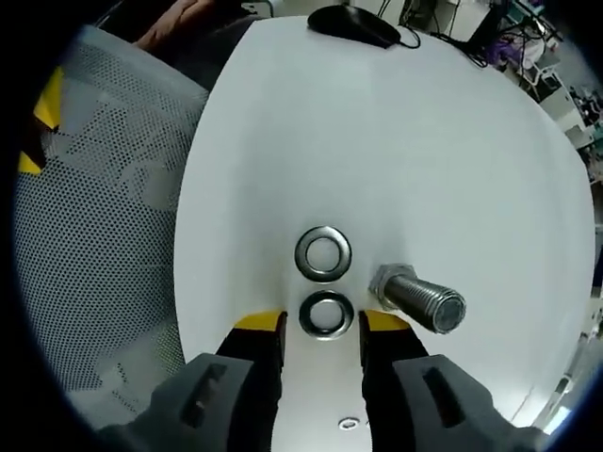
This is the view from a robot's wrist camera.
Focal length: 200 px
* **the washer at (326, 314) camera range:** 123 millimeters.
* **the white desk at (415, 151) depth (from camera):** 134 millimeters.
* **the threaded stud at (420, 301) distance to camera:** 71 millimeters.
